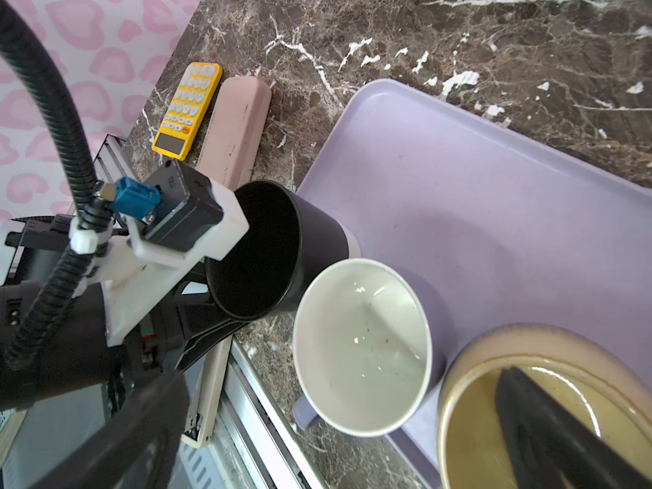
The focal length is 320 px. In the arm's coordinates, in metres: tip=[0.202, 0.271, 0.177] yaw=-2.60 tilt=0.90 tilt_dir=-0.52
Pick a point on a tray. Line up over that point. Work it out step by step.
Tray: pixel (535, 239)
Where the gripper would land: (419, 351)
Error right in the image ≈ 0.058 m
Error up in the image ≈ 0.060 m
Image right, in the arm's axes = (cos(yaw), sin(yaw)) = (cos(-2.60), sin(-2.60)) = (-0.857, -0.516)
Image up, in the arm's axes = (-sin(yaw), cos(yaw)) = (0.516, -0.857)
Move = error right · image right + error up · image up = 0.058 · (-0.857, -0.516) + 0.060 · (0.516, -0.857) = (-0.019, -0.081) m
New position = tip + move = (0.202, 0.271) + (-0.019, -0.081) = (0.183, 0.190) m
Length of the move = √((-0.019)² + (-0.081)²) = 0.083 m
Lined up before moving (within 0.02 m)? 0.083 ≥ 0.02, so no
